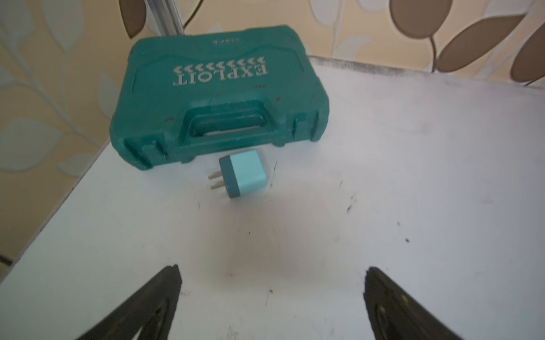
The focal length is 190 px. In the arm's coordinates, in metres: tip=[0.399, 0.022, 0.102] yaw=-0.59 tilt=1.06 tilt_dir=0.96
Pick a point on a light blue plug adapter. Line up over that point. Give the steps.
Light blue plug adapter: pixel (243, 174)
Where the gripper would land: (268, 289)
Offset right in the image ≈ -0.028 m
Offset up in the image ≈ 0.096 m
Image right, in the arm's axes = (cos(yaw), sin(yaw)) = (cos(-0.59), sin(-0.59)) = (0.831, -0.556)
Image up, in the arm's axes = (-sin(yaw), cos(yaw)) = (0.556, 0.831)
Move = offset right × image right + offset up × image up = -0.028 × (0.831, -0.556) + 0.096 × (0.556, 0.831) = (0.030, 0.095) m
New position = tip + move = (0.399, 0.022) + (0.030, 0.095) = (0.429, 0.117) m
Length of the move = √(0.030² + 0.095²) = 0.100 m
Lined up to begin with (within 0.02 m)? 0.100 ≥ 0.02, so no
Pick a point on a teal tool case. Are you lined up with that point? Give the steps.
Teal tool case: pixel (218, 97)
Where the gripper would land: (268, 289)
Offset right in the image ≈ -0.060 m
Offset up in the image ≈ 0.175 m
Image right, in the arm's axes = (cos(yaw), sin(yaw)) = (cos(-0.59), sin(-0.59)) = (0.831, -0.556)
Image up, in the arm's axes = (-sin(yaw), cos(yaw)) = (0.556, 0.831)
Move = offset right × image right + offset up × image up = -0.060 × (0.831, -0.556) + 0.175 × (0.556, 0.831) = (0.047, 0.179) m
New position = tip + move = (0.399, 0.022) + (0.047, 0.179) = (0.446, 0.201) m
Length of the move = √(0.047² + 0.179²) = 0.185 m
Lined up (within 0.02 m)? 0.185 ≥ 0.02, so no
